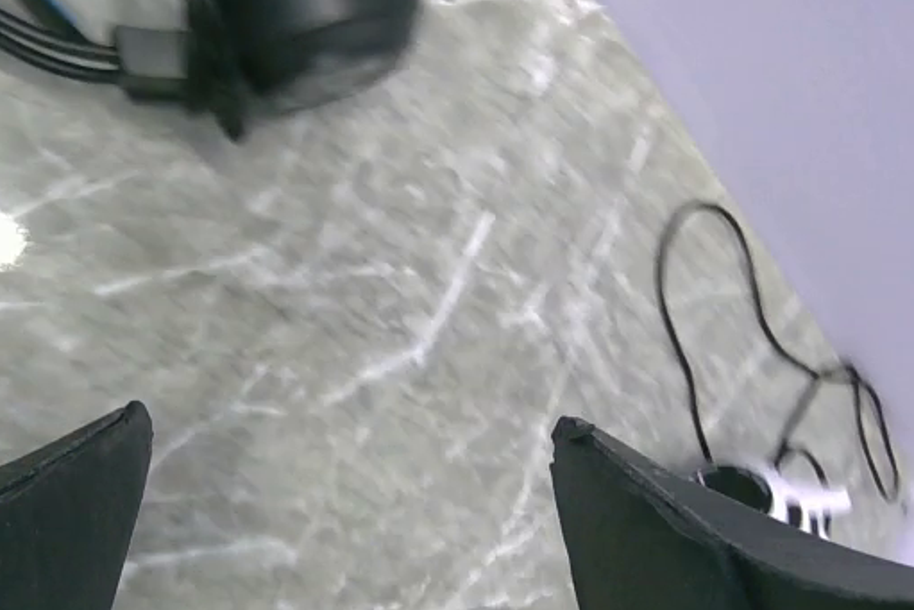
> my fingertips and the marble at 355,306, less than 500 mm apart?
yes
